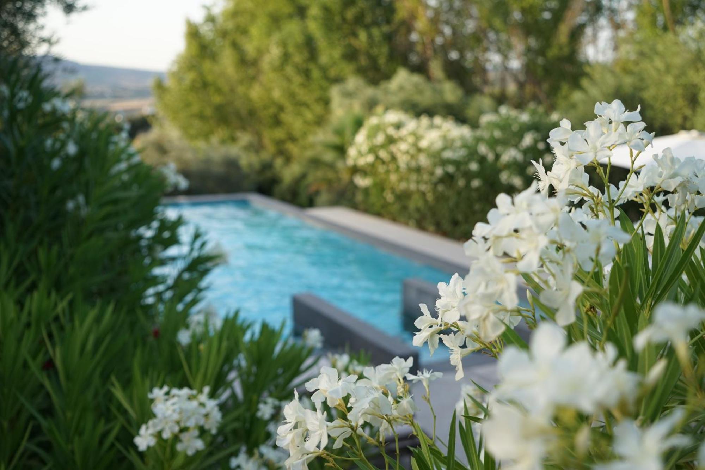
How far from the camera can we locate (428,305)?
651cm

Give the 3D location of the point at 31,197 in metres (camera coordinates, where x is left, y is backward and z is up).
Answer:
(1.58, -3.30, 0.18)

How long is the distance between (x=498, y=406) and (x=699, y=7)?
543 inches

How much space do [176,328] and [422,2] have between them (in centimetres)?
1480

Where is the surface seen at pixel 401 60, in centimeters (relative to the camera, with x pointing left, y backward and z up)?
(-122, -1661, 434)

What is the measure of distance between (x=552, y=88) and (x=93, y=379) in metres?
14.2

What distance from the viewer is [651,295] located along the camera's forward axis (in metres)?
0.91

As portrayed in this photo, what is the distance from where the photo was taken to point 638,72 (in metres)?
10.1

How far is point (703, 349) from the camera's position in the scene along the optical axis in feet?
2.95

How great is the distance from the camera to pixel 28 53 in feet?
13.4

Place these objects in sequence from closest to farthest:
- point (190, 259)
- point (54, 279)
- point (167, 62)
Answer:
point (54, 279) < point (190, 259) < point (167, 62)

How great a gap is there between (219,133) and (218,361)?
1778 centimetres

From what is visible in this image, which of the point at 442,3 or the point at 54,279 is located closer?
the point at 54,279

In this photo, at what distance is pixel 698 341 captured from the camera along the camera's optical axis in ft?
2.96

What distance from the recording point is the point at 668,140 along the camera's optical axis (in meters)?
4.84

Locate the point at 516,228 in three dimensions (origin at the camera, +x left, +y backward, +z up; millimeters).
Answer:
(-166, -677, 6)

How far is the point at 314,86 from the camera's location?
16391 millimetres

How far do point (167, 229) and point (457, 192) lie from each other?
22.2 ft

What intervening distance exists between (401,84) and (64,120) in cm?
1113

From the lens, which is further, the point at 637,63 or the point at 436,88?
the point at 436,88

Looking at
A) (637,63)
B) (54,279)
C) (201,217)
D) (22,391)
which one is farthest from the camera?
(201,217)

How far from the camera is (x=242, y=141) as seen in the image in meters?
18.1

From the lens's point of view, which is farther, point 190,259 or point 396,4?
point 396,4
